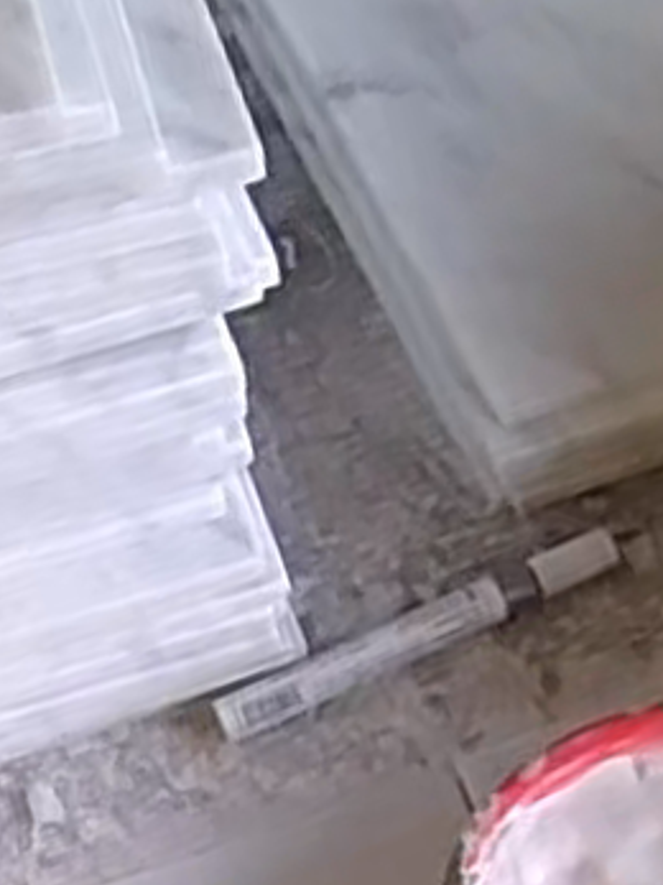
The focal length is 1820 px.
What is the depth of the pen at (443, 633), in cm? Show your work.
Edges: (220, 724), (624, 541)
True size across the line of sight ≈ 14.4 cm
Size in pixels = sqrt((624 - 220)^2 + (724 - 541)^2) = 444 px
Distance = focal length * true size / size in pixels = 1820 * 14.4 / 444 = 59.0 cm
